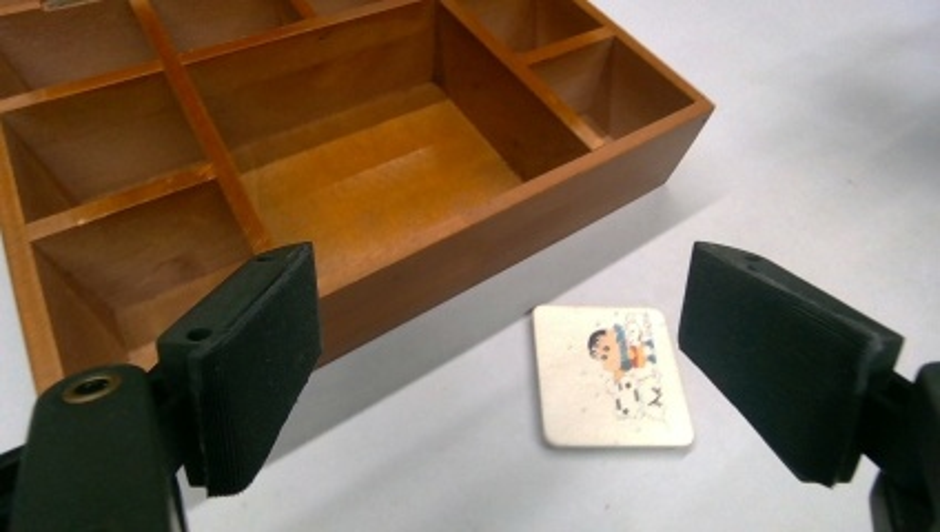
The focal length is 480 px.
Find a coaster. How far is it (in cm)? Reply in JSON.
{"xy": [612, 393], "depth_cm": 18.4}
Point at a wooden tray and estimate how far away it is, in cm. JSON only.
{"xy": [420, 134], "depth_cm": 25.2}
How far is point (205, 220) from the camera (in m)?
0.175
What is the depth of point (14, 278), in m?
0.138
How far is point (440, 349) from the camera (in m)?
0.193
